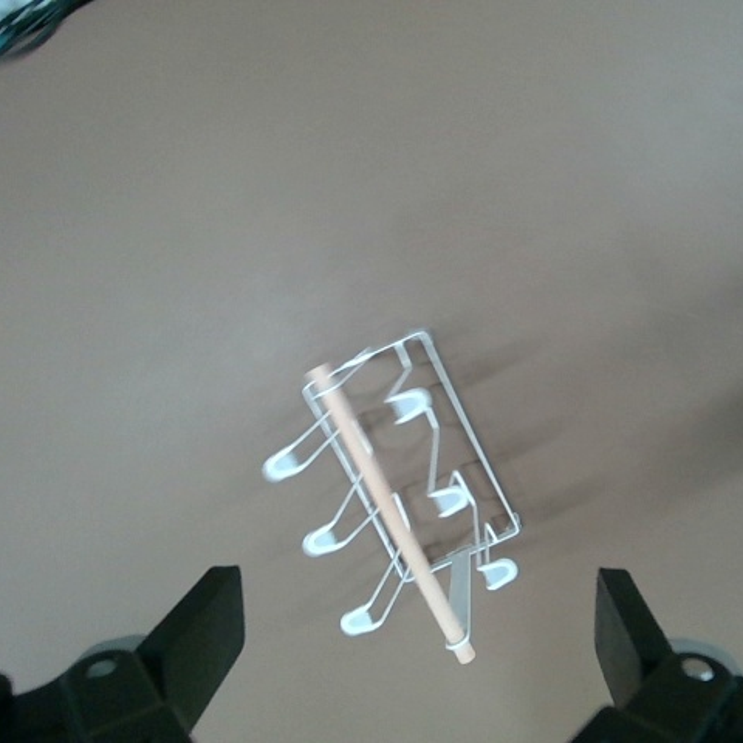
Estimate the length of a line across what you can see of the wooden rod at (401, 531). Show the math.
True size ≈ 24.8 cm
Endpoints: (317, 369), (469, 662)
Size in the image = √((469 − 317)² + (662 − 369)²) = 330 px
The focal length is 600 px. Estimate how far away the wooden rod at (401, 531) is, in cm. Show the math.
Depth = focal length × true size ÷ size in the image = 600 × 24.8 ÷ 330 = 45.1 cm
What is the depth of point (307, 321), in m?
0.59
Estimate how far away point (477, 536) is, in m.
0.62
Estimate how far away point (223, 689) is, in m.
0.65
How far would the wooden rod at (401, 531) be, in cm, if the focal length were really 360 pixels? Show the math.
Depth = focal length × true size ÷ size in the image = 360 × 24.8 ÷ 330 = 27.1 cm
